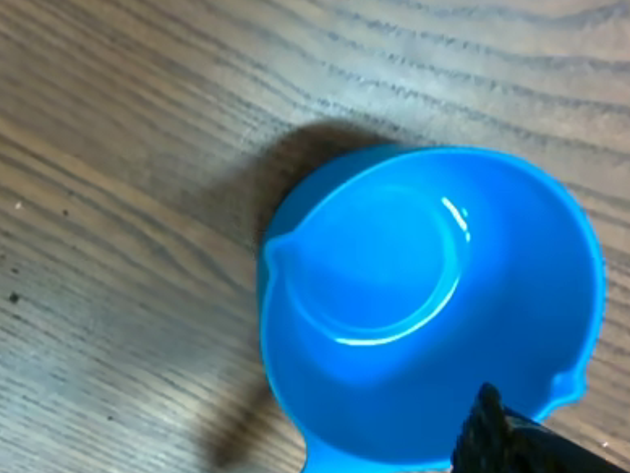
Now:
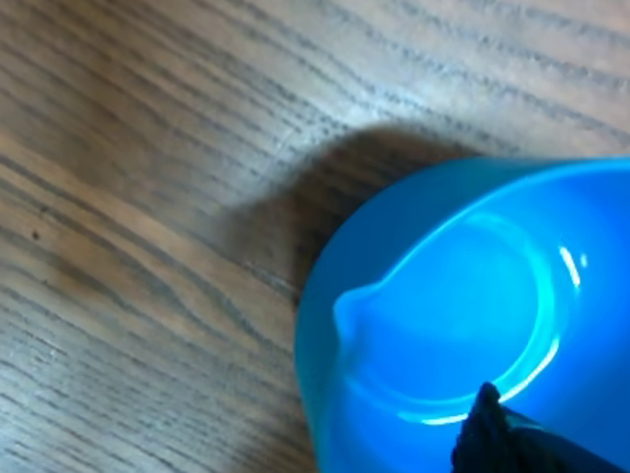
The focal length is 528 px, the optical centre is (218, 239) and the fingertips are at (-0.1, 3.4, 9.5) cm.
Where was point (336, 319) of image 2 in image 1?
[266, 262]
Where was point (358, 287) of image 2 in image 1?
[279, 235]
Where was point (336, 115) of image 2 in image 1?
[282, 117]
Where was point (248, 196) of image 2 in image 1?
[220, 179]
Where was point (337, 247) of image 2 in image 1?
[282, 213]
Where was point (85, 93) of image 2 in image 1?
[99, 109]
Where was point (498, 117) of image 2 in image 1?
[404, 113]
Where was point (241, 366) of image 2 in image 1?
[221, 306]
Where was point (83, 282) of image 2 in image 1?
[102, 247]
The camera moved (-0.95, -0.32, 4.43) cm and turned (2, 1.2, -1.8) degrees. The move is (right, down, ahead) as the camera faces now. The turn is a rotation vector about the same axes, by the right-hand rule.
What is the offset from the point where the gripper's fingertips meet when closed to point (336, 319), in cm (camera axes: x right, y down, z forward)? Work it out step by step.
In image 1: (266, 262)
Lens distortion: small
With the camera's turn undone = (266, 262) rotated by (-2, -1.2, 1.8) degrees = (254, 282)
Shift in x = 254 - 336 = -82 px
Pixels from centre = 254 - 218 = 36 px
Depth = (focal length * move right - pixels from centre * move ahead) / shift = (528 * (-0.95) - 36 * 4.43) / (-82) = (-501.6 - 159.48) / (-82) = -661.08 / (-82) = 8.1 cm
Right of the camera = (x - centre x) * depth / focal length = (336 - 218) * 8.1 / 528 = 1.8 cm
Down from the camera = (y - centre y) * depth / focal length = (319 - 239) * 8.1 / 528 = 1.2 cm
From the fingertips = (right, down, depth) - fingertips = (1.8, 1.2, 8.1) - (-0.1, 3.4, 9.5) = (1.9, -2.2, -1.4) cm
If I closed now, would that point be between the fingertips? no
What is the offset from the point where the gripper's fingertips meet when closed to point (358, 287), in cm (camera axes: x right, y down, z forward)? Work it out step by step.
In image 1: (279, 235)
Lens distortion: small
With the camera's turn undone = (279, 235) rotated by (-2, -1.2, 1.8) degrees = (268, 255)
Shift in x = 268 - 358 = -90 px
Pixels from centre = 268 - 218 = 50 px
Depth = (focal length * move right - pixels from centre * move ahead) / shift = (528 * (-0.95) - 50 * 4.43) / (-90) = (-501.6 - 221.5) / (-90) = -723.1 / (-90) = 8.0 cm
Right of the camera = (x - centre x) * depth / focal length = (358 - 218) * 8.0 / 528 = 2.1 cm
Down from the camera = (y - centre y) * depth / focal length = (287 - 239) * 8.0 / 528 = 0.7 cm
From the fingertips = (right, down, depth) - fingertips = (2.1, 0.7, 8.0) - (-0.1, 3.4, 9.5) = (2.2, -2.7, -1.5) cm
If I closed now, would that point be between the fingertips? no
